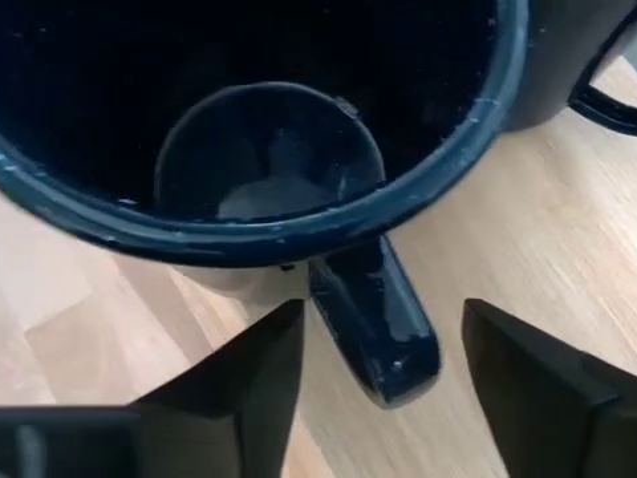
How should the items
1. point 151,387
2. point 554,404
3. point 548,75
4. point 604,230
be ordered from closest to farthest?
point 554,404 < point 548,75 < point 604,230 < point 151,387

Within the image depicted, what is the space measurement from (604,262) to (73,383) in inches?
11.70

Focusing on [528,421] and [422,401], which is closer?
[528,421]

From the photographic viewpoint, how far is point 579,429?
60mm

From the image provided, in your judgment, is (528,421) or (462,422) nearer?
(528,421)

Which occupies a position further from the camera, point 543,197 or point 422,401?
point 543,197

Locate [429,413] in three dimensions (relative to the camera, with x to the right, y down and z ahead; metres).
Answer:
(0.037, 0.058, 0.140)

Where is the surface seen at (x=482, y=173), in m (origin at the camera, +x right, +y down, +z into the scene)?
(0.064, -0.026, 0.165)

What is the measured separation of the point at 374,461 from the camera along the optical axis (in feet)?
0.44

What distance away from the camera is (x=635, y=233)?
0.16 m

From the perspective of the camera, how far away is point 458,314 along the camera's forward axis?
14.9 centimetres

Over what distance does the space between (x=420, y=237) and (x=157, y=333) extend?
0.20 metres

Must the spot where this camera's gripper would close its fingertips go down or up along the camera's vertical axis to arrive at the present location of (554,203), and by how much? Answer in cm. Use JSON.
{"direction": "up", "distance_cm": 3.3}

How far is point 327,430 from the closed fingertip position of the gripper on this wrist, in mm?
54

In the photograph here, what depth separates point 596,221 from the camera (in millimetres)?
160

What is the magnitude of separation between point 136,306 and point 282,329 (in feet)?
0.77

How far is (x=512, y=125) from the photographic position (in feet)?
0.55

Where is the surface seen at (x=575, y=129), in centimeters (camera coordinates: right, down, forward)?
(10.7, -4.6, 17.1)

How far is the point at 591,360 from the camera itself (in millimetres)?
70

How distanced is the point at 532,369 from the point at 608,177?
0.13 meters

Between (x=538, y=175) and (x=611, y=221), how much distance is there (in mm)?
33

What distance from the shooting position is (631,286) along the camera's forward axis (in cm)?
15.3

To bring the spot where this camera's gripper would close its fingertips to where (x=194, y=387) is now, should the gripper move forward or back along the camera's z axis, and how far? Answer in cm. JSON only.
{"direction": "back", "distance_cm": 4.4}

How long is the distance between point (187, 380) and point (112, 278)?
258mm

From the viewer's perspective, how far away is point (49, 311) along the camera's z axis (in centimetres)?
28.9

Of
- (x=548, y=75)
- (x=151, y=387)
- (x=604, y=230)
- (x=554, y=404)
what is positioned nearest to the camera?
(x=554, y=404)

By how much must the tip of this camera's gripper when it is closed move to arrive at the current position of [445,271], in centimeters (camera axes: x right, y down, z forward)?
(2.7, -0.8, 4.6)
